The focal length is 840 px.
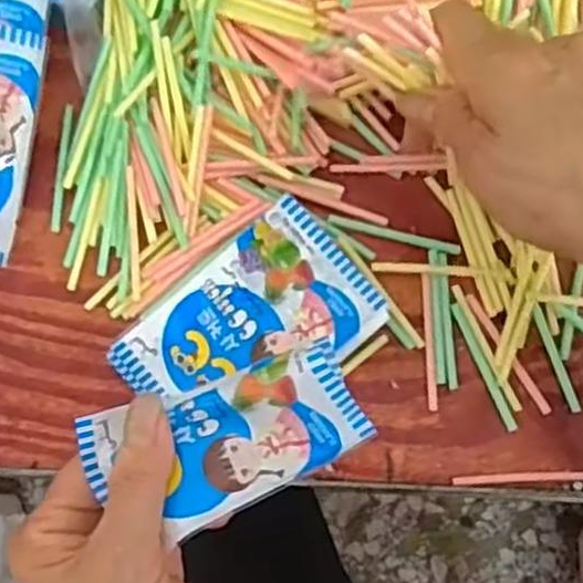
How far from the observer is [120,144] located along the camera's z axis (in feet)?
1.259

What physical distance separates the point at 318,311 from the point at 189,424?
0.092 metres

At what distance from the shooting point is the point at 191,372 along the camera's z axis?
1.201 feet

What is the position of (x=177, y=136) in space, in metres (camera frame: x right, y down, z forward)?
(-0.052, -0.071, 0.385)

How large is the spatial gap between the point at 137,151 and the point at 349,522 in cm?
68.9

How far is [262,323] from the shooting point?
1.216 ft

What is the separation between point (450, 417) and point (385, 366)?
0.036 metres

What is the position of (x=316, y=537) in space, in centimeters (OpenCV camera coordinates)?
(1.6, 15.2, 51.3)

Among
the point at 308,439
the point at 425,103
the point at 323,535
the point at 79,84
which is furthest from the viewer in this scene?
the point at 323,535

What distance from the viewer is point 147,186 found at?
1.241 ft

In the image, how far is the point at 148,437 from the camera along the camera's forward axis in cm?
29.4

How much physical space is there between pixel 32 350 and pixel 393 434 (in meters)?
0.166

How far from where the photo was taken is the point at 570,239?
0.305m

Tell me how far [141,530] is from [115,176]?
0.169m

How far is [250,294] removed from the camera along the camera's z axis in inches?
14.66

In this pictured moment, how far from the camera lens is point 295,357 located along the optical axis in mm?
286

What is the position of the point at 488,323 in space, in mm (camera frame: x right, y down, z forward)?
(88, 15, 381)

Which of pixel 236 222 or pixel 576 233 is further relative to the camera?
pixel 236 222

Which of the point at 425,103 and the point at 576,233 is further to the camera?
the point at 425,103

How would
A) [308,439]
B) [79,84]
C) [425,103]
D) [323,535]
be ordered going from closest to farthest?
1. [308,439]
2. [425,103]
3. [79,84]
4. [323,535]

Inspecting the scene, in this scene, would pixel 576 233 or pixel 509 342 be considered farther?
pixel 509 342

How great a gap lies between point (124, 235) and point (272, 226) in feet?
0.226

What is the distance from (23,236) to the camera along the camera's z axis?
38.4cm
